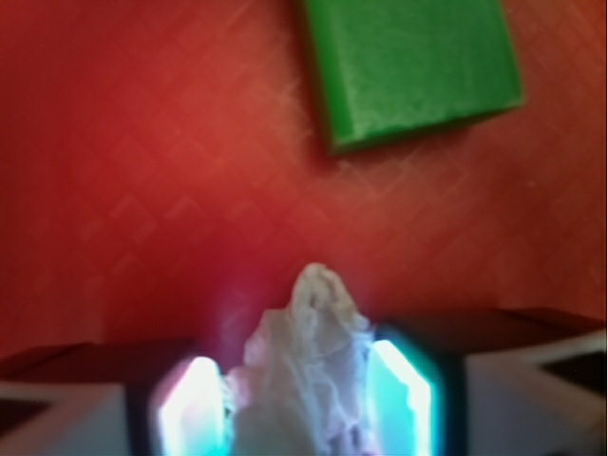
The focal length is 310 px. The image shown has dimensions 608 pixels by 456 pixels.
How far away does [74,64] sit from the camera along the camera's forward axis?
0.064 metres

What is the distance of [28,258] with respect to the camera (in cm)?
6.9

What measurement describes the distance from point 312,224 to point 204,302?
0.029 m

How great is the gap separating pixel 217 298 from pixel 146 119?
41 mm

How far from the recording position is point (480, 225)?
6.5 centimetres

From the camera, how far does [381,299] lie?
6.7 centimetres

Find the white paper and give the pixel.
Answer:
[309, 371]

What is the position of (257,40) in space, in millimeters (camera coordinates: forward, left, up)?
(62, 6, 39)

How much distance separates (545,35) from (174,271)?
0.096 metres

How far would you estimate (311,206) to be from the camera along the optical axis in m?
0.065

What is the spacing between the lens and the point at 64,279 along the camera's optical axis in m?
0.069

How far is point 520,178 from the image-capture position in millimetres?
64

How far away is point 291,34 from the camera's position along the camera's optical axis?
6.2cm

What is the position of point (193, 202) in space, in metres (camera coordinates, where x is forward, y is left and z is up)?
(0.066, 0.020, 0.006)
